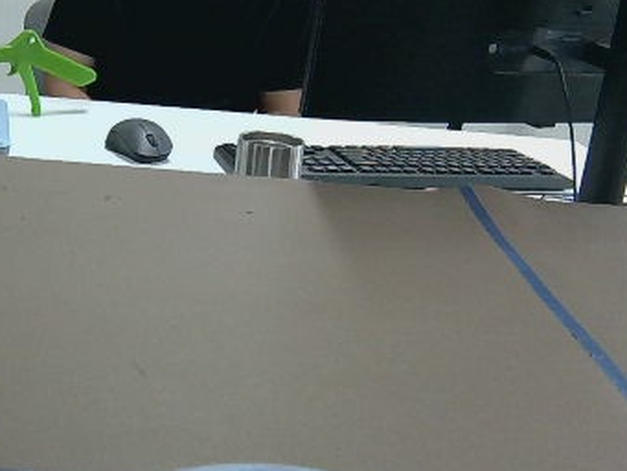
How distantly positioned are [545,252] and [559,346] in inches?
5.80

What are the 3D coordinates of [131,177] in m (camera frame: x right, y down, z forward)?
(-0.139, -0.044, 0.640)

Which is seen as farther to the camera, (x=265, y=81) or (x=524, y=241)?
(x=265, y=81)

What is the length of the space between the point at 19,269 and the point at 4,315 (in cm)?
5.8

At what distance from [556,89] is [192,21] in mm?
806

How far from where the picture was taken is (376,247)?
1.858ft

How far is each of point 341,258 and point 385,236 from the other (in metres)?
0.058

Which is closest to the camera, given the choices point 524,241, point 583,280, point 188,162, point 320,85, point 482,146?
point 583,280

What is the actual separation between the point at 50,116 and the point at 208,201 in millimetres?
683

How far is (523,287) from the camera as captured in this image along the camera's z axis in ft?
1.750

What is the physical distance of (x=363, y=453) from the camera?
0.345m

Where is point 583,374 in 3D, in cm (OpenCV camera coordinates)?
(13.1, 6.8, 43.6)

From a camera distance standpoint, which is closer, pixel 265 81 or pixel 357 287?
pixel 357 287

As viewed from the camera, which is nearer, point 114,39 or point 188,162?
point 188,162

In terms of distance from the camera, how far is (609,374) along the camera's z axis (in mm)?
441

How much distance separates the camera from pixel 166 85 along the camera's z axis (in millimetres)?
1507

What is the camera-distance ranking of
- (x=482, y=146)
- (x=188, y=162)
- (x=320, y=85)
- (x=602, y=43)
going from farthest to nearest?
(x=482, y=146)
(x=188, y=162)
(x=602, y=43)
(x=320, y=85)

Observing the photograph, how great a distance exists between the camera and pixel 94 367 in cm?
37.7

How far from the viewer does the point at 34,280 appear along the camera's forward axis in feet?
1.486

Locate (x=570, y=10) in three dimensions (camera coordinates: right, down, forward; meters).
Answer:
(0.237, -0.210, 0.820)

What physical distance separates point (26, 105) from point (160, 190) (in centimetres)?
72.2

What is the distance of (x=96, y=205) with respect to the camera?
57.6 centimetres

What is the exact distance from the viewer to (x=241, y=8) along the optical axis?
149.5 centimetres
